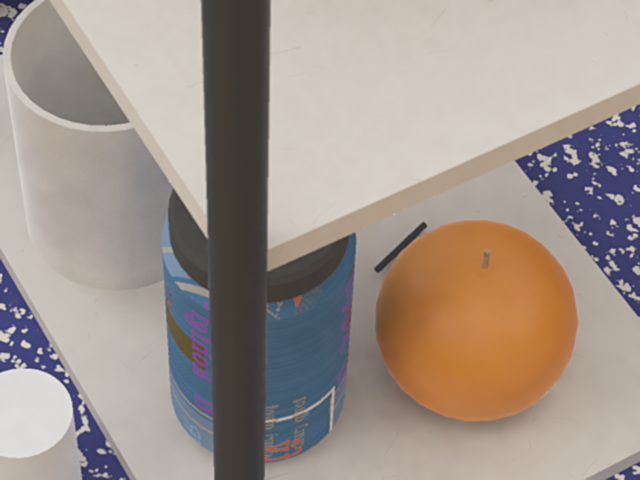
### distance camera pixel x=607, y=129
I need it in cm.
94.8 cm.

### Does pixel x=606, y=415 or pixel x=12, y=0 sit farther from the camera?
Pixel x=12, y=0.

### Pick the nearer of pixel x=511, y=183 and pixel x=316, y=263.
Pixel x=316, y=263.

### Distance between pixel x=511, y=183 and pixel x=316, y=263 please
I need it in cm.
21.0 cm.

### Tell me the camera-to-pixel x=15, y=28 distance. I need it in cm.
81.5 cm.

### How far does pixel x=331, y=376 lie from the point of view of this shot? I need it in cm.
79.2 cm.

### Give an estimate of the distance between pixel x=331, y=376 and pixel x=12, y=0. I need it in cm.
30.0 cm.

